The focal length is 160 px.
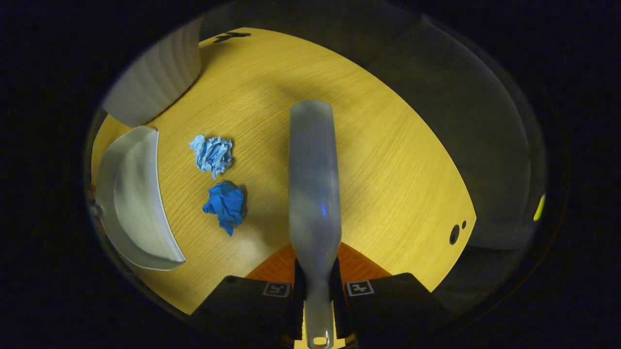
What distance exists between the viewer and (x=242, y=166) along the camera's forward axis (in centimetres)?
16.0

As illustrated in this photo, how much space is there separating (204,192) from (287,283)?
0.459 feet

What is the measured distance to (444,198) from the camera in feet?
0.655

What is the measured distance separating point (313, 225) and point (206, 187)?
13.2cm

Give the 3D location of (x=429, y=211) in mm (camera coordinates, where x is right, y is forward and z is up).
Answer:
(184, 187, -59)

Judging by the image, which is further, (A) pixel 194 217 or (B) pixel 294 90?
(B) pixel 294 90

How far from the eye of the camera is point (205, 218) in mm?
138

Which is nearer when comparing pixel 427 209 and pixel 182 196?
pixel 182 196

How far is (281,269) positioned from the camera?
0.283ft

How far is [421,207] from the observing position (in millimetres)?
186

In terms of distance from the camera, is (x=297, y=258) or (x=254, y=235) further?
(x=254, y=235)

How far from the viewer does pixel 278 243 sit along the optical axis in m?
0.152

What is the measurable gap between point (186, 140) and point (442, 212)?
16.38 inches

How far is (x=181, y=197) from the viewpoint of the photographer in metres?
0.134

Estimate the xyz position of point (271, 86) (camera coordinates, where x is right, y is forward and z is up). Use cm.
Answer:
(-6.0, 19.0, 15.7)

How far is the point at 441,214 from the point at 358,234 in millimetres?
177

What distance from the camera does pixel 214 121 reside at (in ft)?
0.534

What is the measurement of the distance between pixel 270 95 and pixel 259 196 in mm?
158

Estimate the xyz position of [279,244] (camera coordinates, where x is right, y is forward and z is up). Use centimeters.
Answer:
(-3.5, 15.2, -8.1)

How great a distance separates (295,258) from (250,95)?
0.231 metres

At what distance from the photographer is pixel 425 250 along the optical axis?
0.176 meters
